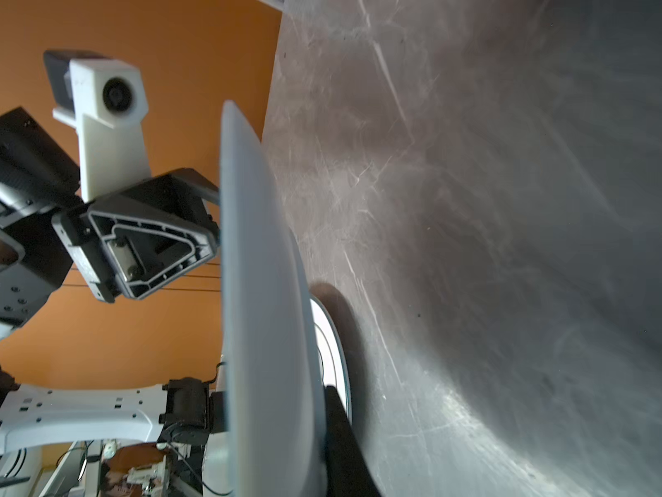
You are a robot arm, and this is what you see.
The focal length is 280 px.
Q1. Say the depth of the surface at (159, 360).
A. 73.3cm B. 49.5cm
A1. A

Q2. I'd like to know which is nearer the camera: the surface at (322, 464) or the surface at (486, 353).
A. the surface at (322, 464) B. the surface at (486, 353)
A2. A

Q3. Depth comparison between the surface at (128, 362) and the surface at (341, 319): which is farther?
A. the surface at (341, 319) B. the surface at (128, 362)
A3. B

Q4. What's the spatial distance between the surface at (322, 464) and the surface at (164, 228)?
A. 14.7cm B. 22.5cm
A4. A

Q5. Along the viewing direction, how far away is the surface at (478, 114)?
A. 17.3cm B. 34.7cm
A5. A

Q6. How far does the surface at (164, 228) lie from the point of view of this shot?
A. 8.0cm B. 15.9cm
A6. B

